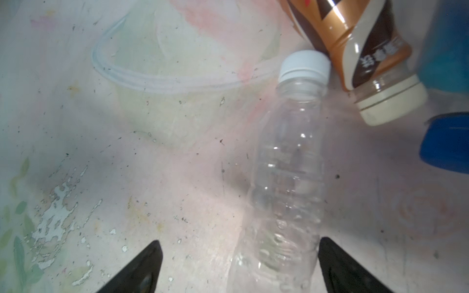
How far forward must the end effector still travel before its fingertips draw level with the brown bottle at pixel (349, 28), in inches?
2
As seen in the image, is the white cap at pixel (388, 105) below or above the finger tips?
above
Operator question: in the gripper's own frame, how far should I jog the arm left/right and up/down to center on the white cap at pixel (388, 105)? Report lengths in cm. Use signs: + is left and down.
(-9, -7)
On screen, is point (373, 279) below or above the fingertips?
below
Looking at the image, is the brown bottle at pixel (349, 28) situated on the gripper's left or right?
right
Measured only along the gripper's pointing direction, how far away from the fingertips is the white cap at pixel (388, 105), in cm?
4
